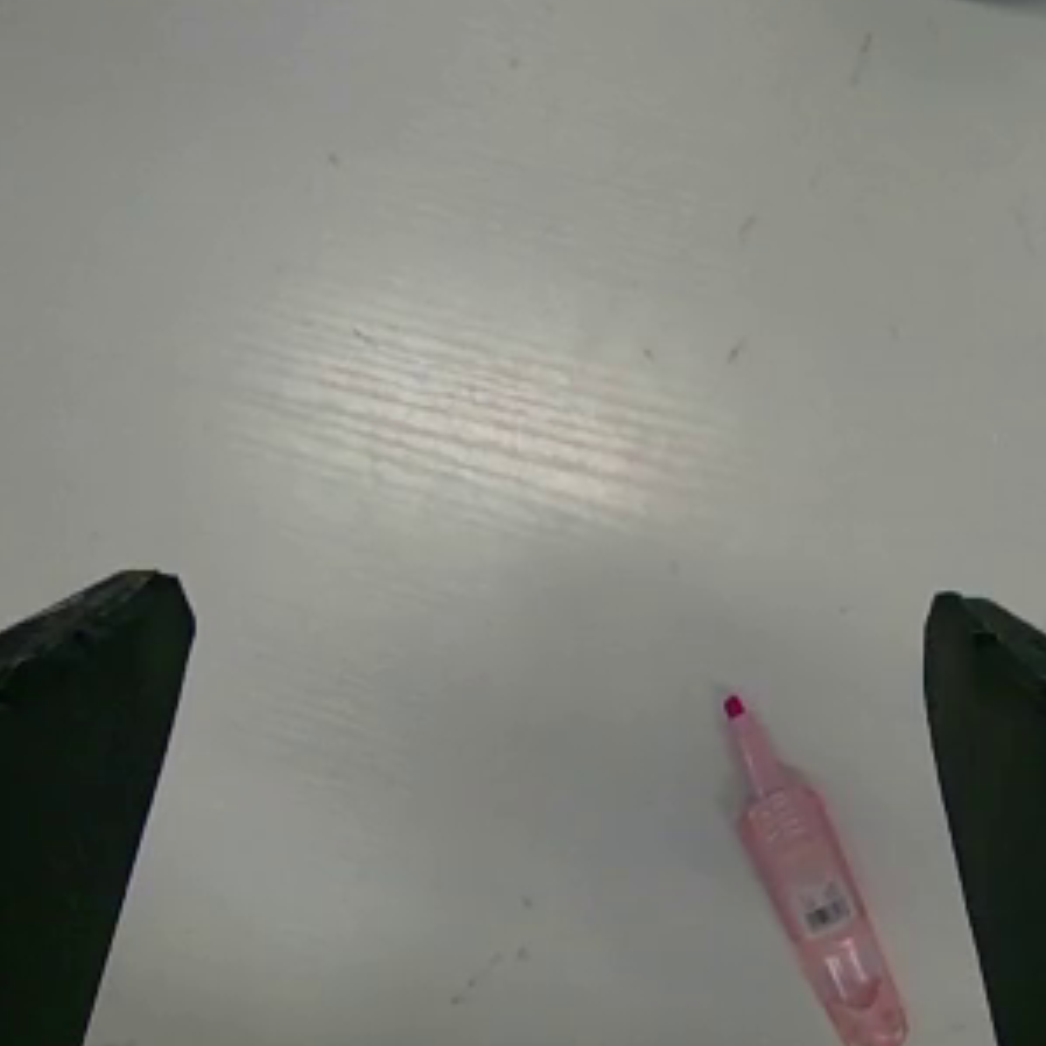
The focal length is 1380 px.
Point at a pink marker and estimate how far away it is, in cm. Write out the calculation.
Location: (816, 883)
Edges: (766, 894), (847, 859)
Span in pixels = sqrt((847 - 766)^2 + (894 - 859)^2) = 88 px
Real span ≈ 2.6 cm
Depth = focal length * real span / span in pixels = 1380 * 2.6 / 88 = 40.8 cm
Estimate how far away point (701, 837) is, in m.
0.424
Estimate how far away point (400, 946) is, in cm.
42.2
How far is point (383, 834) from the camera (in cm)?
42.4
